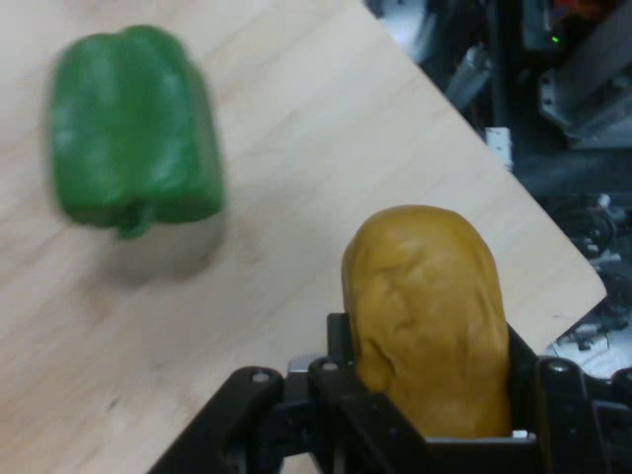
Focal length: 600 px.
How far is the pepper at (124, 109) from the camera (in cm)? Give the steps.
Actual size: about 7.8 cm
Edge pixels: (110, 34), (148, 227)
Size in pixels = sqrt((148 - 110)^2 + (227 - 34)^2) = 197 px
Depth = focal length * actual size / size in pixels = 600 * 7.8 / 197 = 23.8 cm
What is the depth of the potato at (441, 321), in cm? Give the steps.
Actual size: about 4.0 cm
Edge pixels: (352, 333), (505, 314)
Size in pixels = sqrt((505 - 352)^2 + (333 - 314)^2) = 154 px
Depth = focal length * actual size / size in pixels = 600 * 4.0 / 154 = 15.6 cm
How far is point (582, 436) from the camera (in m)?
0.10
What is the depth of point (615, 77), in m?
0.53
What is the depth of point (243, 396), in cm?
12.5
